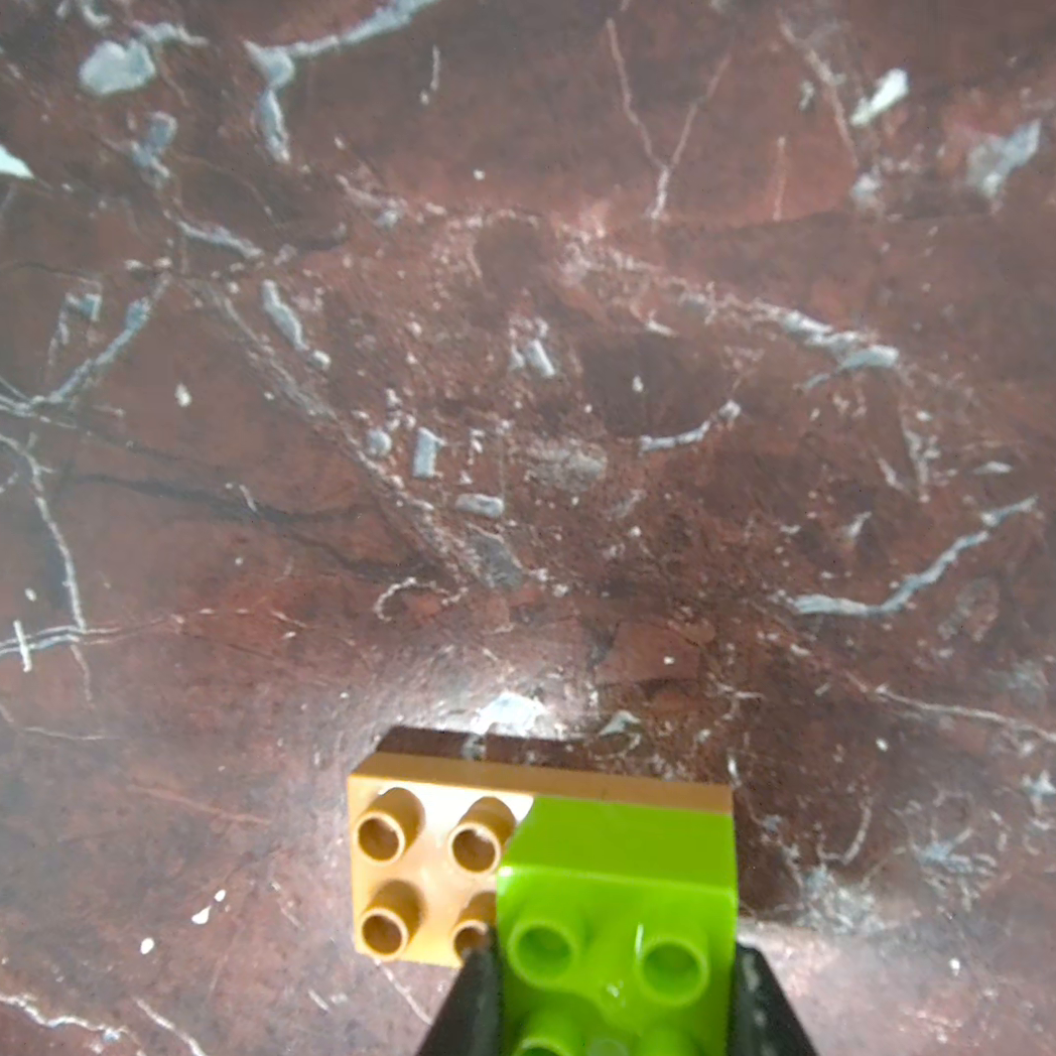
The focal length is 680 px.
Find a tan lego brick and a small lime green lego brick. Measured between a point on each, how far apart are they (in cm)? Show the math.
Tan lego brick: at (434, 812), depth ≈ 11.0 cm
Small lime green lego brick: at (616, 879), depth ≈ 8.8 cm
Offset across the image ≈ 2.9 cm
Depth offset = 11.0 - 8.8 = 2.2 cm
Straight-line distance = √(offset across the image² + depth offset²) = √(2.9² + 2.2²) = 3.6 cm
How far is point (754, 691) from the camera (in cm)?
11.1
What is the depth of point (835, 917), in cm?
11.5
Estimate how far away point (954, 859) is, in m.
0.111
